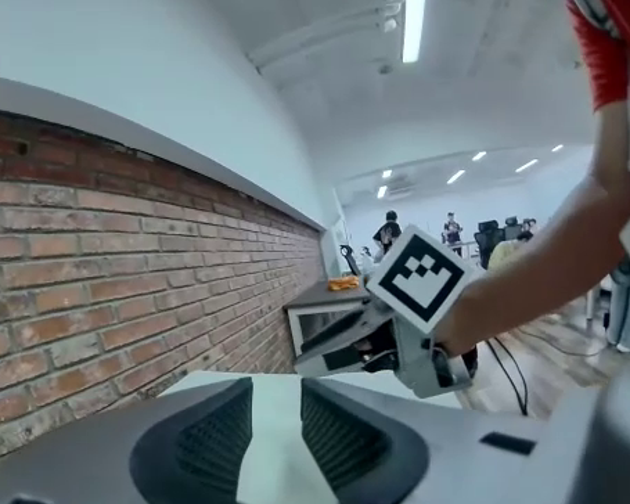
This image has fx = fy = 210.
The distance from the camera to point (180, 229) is 63.4 cm.
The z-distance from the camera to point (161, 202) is 57.0 cm.
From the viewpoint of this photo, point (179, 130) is 53.7 cm away.
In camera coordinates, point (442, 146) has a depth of 285.5 cm.
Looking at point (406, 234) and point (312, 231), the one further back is point (312, 231).
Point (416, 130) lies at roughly 289.8 cm from the camera.
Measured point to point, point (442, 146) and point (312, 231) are 235.5 cm apart.
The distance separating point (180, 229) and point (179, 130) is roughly 32.9 cm.
